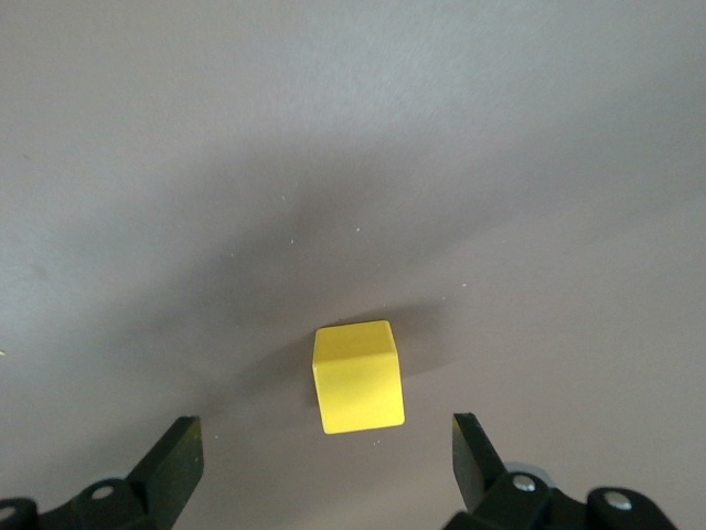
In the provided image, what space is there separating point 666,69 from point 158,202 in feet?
1.071

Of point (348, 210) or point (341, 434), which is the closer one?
point (348, 210)

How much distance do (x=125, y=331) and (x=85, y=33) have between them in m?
0.186

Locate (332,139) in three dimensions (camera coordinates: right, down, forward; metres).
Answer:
(-0.014, -0.078, 0.264)

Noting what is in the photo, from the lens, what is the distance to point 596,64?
0.257 m

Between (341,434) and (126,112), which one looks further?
(341,434)

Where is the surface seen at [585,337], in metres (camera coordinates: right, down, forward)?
(0.167, 0.051, 0.308)

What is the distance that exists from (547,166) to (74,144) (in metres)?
0.296

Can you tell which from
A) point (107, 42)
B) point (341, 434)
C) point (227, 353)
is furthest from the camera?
point (341, 434)

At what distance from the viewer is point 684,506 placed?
1.163 ft

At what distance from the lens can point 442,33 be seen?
249mm

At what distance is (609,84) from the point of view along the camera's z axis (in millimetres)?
260

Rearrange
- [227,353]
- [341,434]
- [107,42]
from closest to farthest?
[107,42]
[227,353]
[341,434]

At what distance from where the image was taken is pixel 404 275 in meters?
0.290

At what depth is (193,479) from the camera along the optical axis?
14.2 cm

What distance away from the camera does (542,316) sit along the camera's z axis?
11.89 inches

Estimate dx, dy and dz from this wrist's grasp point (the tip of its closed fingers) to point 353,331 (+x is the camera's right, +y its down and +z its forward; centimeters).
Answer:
(0.9, -1.6, 12.3)

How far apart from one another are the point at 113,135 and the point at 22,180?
0.216ft

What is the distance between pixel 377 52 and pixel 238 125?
0.094 meters

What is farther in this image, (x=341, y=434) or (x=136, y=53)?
(x=341, y=434)

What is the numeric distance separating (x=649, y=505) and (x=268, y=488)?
30.2 cm

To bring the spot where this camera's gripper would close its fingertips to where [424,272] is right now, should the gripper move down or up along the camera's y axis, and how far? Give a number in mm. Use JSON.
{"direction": "up", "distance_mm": 56}

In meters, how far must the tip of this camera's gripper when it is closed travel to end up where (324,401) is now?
0.099

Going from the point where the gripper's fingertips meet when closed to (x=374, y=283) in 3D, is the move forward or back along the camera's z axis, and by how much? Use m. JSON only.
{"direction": "forward", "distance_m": 0.127}

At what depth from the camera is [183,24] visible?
0.243 meters

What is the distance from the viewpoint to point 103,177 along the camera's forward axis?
0.265 meters

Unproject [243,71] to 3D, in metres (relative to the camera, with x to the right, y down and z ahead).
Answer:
(-0.067, -0.116, 0.251)
